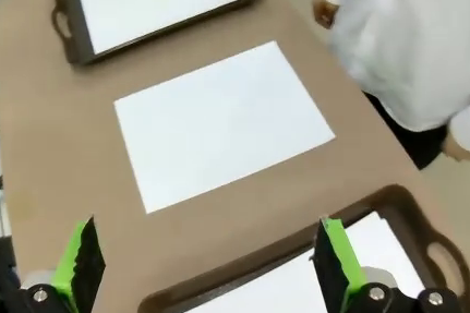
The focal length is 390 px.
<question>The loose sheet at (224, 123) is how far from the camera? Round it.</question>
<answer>Roughly 60 centimetres.</answer>
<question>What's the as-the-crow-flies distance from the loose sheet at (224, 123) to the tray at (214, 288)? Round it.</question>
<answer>Best guess: 25 centimetres.</answer>
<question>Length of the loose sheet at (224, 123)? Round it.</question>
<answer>It comes to about 30 centimetres.</answer>
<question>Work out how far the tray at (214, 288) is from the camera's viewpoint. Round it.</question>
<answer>I'd say 47 centimetres.</answer>
